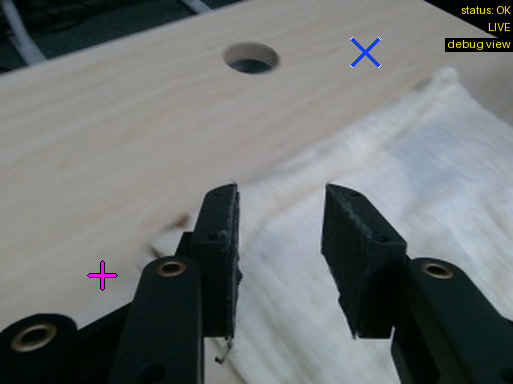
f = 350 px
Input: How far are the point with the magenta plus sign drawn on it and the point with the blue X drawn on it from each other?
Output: 296mm
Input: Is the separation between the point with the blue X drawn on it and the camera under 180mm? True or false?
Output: false
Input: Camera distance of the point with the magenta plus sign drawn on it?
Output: 180mm
